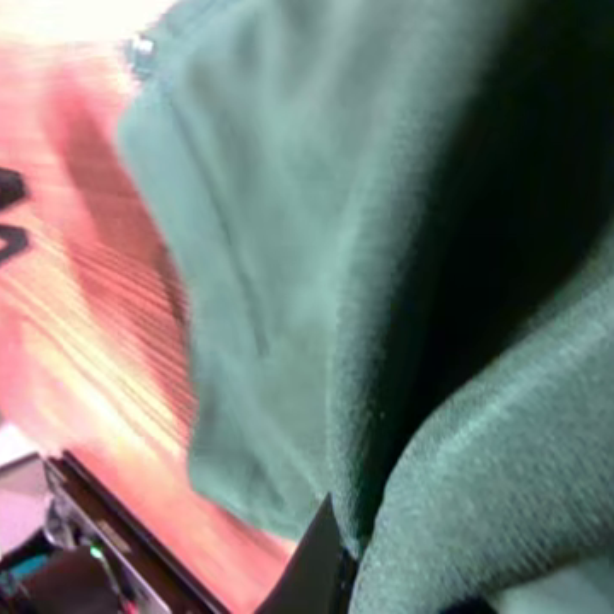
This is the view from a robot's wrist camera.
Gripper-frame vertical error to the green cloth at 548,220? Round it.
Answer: Up by 3 centimetres.
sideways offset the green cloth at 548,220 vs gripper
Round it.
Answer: Right by 4 centimetres.
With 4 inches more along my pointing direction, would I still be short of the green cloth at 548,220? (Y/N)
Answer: N.
